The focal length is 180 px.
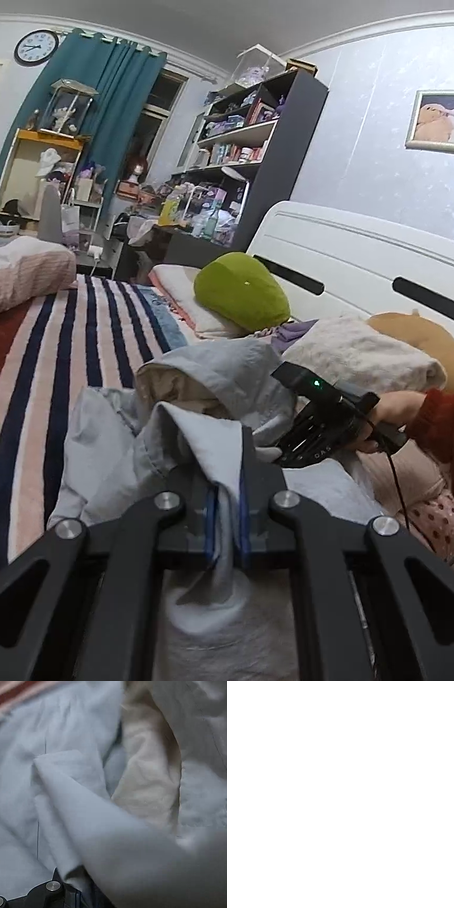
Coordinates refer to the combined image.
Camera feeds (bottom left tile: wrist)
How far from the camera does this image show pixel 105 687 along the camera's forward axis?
0.691 feet

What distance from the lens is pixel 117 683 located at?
20.7 centimetres

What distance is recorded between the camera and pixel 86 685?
227 millimetres

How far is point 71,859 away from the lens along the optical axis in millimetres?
82

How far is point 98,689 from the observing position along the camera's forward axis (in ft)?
0.702

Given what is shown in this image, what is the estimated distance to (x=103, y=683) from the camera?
0.215 m

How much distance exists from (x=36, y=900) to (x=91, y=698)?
22.4cm

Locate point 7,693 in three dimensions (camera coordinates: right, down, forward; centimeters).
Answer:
(-22.8, -23.6, 31.7)

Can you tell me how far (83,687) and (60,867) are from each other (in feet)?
0.787

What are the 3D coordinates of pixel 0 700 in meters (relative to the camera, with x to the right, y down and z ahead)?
(-0.243, -0.220, 0.312)

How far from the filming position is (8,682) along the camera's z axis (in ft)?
1.106

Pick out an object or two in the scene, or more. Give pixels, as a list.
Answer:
- jacket [63,787]

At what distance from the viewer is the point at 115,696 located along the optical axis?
199mm
